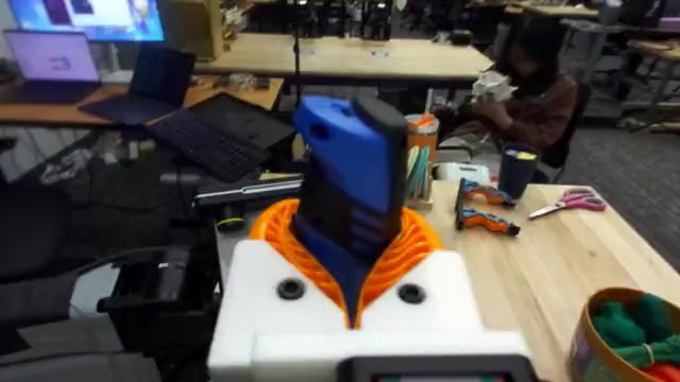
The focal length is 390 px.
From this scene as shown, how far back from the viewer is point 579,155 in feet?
9.179

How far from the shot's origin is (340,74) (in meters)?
1.824

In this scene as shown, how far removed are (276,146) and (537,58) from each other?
38.99 inches

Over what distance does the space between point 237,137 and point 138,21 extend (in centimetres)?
123.5

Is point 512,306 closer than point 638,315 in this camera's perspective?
No

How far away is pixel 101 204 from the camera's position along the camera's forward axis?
6.961 ft

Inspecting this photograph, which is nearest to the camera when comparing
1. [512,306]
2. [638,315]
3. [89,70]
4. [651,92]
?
[638,315]

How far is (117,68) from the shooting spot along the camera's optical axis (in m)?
2.039

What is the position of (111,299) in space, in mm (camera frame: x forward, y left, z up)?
(260, 156, -77)

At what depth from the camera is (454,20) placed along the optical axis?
4385 millimetres

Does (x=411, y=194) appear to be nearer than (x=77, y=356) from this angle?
No

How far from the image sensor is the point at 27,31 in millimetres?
1746

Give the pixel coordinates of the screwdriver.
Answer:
[351, 171]

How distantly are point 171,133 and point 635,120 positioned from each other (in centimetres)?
367.2

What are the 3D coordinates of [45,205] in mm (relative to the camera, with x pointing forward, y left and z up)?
(1316, 1014, -68)

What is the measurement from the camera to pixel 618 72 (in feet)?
11.787

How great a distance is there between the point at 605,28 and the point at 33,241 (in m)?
4.034

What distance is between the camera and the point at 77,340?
27.1 centimetres
